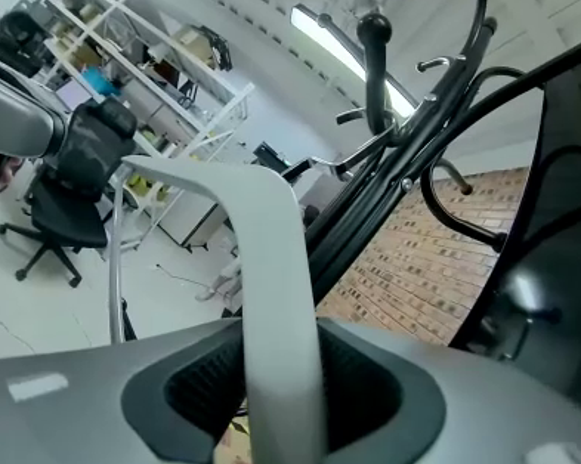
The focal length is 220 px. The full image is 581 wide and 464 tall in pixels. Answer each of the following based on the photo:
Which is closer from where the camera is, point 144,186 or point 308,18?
point 308,18

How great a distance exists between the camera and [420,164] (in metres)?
0.171

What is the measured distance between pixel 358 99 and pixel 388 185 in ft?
7.780

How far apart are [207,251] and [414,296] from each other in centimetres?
299.5

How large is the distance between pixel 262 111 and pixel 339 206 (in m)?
3.776

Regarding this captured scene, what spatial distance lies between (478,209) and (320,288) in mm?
1364

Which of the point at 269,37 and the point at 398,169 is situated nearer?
the point at 398,169

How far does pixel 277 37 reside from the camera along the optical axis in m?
1.929

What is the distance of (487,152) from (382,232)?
102.3 centimetres

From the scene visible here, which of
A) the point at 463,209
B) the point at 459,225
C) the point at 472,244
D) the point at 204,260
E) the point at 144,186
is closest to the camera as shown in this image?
the point at 459,225

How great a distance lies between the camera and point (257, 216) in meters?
0.111

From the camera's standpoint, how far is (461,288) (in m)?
0.872

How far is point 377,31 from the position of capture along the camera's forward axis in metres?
0.092

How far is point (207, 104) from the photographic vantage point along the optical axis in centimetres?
388.5

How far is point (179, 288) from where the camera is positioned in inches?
81.50

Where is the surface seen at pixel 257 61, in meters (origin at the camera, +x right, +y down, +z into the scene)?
(-0.367, -1.901, 2.075)

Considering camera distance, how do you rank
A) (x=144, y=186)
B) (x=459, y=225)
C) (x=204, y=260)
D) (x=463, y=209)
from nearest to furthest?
(x=459, y=225), (x=463, y=209), (x=144, y=186), (x=204, y=260)

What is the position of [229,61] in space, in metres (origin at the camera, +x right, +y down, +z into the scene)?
(-0.622, -1.723, 1.855)

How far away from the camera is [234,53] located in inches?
85.59

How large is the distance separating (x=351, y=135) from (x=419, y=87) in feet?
3.205

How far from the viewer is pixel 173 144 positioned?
1.584 metres

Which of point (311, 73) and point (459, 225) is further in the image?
point (311, 73)

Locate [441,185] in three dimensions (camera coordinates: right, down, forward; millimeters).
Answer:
(1143, -335, 1481)
